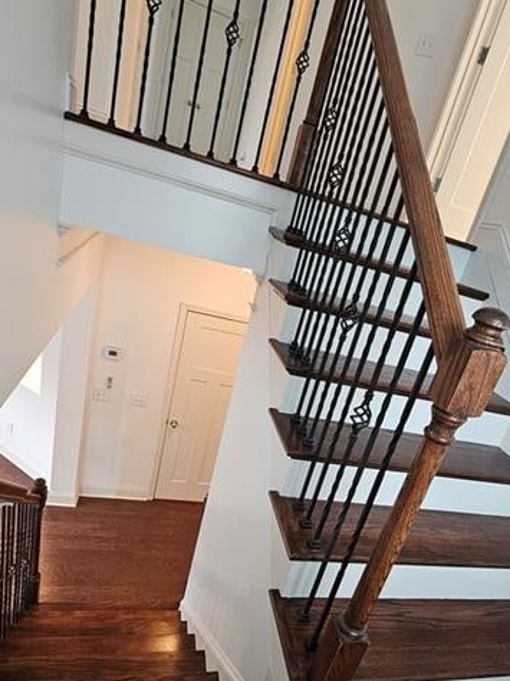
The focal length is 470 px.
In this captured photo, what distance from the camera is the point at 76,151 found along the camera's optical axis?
6.61 feet

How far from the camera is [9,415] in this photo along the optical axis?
4.91 m

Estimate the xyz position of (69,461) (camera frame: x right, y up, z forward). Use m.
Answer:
(-1.71, -1.17, 4.41)

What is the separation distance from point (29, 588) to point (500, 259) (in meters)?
3.18

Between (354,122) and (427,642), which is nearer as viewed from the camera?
(427,642)

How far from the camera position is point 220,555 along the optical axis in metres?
2.14

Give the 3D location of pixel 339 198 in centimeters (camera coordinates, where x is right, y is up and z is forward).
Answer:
(30, 47, 169)

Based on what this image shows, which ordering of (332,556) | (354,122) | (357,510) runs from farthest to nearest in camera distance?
(354,122) > (357,510) > (332,556)

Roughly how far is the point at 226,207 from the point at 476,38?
1622 millimetres

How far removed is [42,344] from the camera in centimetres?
221

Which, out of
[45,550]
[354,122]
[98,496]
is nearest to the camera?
[354,122]

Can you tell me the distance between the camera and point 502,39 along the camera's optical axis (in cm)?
251

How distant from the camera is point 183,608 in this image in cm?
276

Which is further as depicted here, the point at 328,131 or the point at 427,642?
the point at 328,131

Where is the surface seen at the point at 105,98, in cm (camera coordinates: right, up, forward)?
(-98, 158, 357)

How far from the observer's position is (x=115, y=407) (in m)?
4.56

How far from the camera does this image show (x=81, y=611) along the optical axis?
9.32 feet

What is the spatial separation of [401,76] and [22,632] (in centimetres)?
293

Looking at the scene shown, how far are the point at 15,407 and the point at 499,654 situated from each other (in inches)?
189

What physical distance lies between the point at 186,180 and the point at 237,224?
26 cm

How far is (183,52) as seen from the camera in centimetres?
557

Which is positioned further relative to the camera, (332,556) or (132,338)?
(132,338)

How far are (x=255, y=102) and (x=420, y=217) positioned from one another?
4773 millimetres
